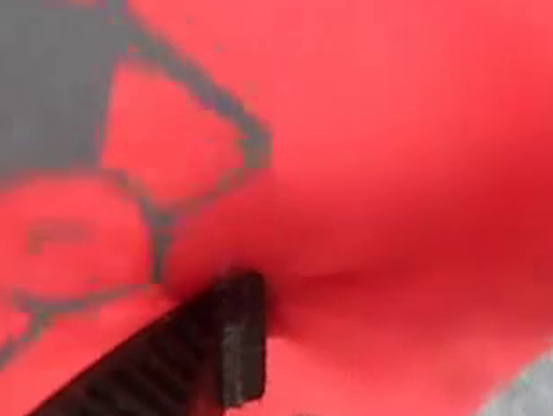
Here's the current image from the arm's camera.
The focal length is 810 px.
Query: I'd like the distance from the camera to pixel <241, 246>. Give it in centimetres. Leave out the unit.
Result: 13.8
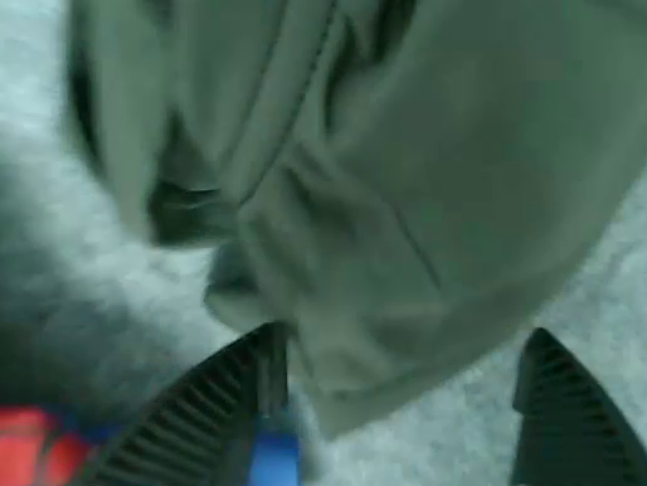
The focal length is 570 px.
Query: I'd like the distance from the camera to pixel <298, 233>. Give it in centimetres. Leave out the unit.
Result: 14.4
